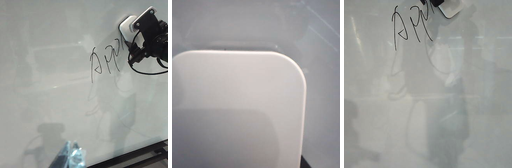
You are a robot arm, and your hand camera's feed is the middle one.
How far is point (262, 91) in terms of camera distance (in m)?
0.08

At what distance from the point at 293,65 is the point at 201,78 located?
1.67 inches

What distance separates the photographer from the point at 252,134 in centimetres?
8.5

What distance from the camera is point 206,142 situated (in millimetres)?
85

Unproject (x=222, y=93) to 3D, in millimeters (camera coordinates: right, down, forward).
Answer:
(-15, 4, 81)

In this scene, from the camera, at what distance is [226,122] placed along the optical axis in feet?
0.27

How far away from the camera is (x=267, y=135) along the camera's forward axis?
0.09 metres

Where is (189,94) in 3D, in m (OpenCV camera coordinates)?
(-0.030, 0.005, 0.080)

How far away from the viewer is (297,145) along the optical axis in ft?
0.28

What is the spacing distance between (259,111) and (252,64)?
0.072 ft

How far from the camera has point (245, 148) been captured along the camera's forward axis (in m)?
0.09

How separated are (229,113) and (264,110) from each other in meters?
0.02

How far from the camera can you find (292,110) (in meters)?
0.08

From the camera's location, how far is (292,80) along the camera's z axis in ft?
0.27

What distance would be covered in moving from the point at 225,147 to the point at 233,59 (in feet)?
0.14

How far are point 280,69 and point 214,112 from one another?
36 millimetres

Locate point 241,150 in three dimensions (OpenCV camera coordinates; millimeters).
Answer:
(-7, 32, 86)
